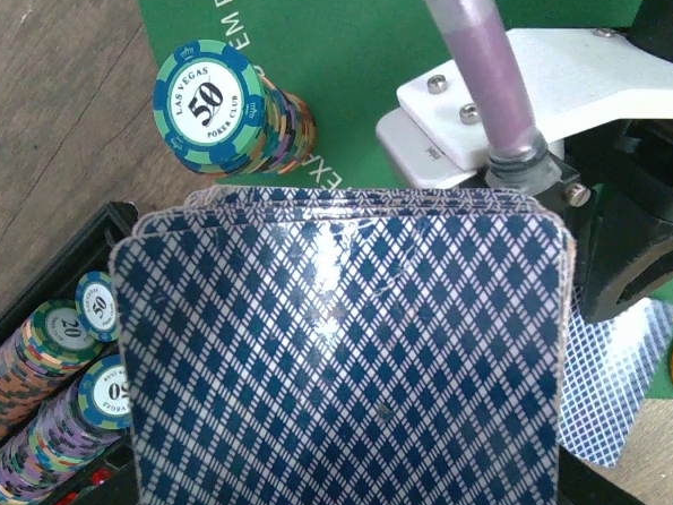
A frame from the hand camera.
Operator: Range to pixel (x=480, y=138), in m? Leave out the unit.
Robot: 0.098
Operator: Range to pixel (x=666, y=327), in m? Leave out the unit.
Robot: 0.189
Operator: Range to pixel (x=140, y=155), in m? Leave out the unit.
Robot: 0.253
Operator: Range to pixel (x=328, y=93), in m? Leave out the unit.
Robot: 0.218
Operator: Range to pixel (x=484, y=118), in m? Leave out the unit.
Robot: 0.085
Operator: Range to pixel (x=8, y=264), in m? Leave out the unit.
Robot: 0.289
